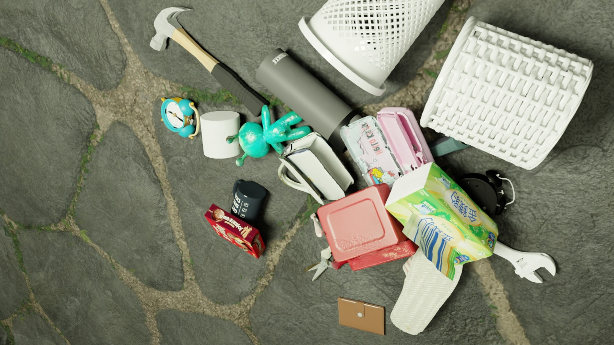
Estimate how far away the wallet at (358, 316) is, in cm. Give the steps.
Edges: (338, 309), (385, 321)
Real span across the view ≈ 12.2 cm
Span in pixels = √((385 - 338)² + (321 - 309)²) = 49 px
Focal length ≈ 440 px
Depth = focal length × real span / span in pixels = 440 × 12.2 / 49 = 109.6 cm
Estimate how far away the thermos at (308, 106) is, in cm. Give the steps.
Edges: (256, 70), (345, 145)
Real span across the view ≈ 24.0 cm
Span in pixels = √((345 - 256)² + (145 - 70)²) = 116 px
Depth = focal length × real span / span in pixels = 440 × 24.0 / 116 = 91.0 cm
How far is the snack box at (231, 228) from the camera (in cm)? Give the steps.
Edges: (205, 212), (265, 249)
Real span across the view ≈ 17.6 cm
Span in pixels = √((265 - 205)² + (249 - 212)²) = 70 px
Depth = focal length × real span / span in pixels = 440 × 17.6 / 70 = 110.6 cm
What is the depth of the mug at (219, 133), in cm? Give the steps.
Edges: (221, 110), (221, 158)
Real span across the view ≈ 11.5 cm
Span in pixels = 158 - 110 = 48 px
Depth = focal length × real span / span in pixels = 440 × 11.5 / 48 = 105.4 cm
